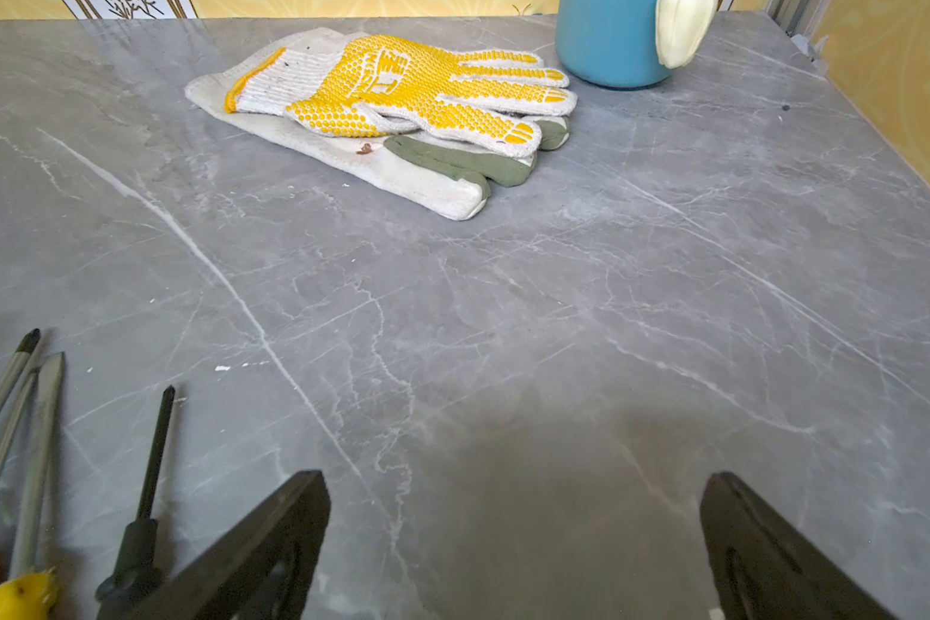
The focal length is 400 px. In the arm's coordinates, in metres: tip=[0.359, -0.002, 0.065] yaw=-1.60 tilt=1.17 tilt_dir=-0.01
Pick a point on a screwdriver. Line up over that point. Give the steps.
Screwdriver: at (134, 579)
Spot straight below the gripper: (512, 539)
Gap right in the picture ≈ -0.120 m
Gap up in the picture ≈ -0.013 m
Picture right, in the arm's axes = (cos(yaw), sin(yaw)) = (cos(-1.60), sin(-1.60)) = (-0.029, -1.000)
Picture up, in the arm's axes = (-sin(yaw), cos(yaw)) = (1.000, -0.029)
Move = gap right × picture right + gap up × picture up = -0.120 × (-0.029, -1.000) + (-0.013) × (1.000, -0.029) = (-0.010, 0.120) m
New position = tip + move = (0.359, -0.002) + (-0.010, 0.120) = (0.349, 0.118) m
Distance to move = √((-0.010)² + 0.120²) = 0.120 m
Already lined up (within 0.02 m)? 0.120 ≥ 0.02, so no
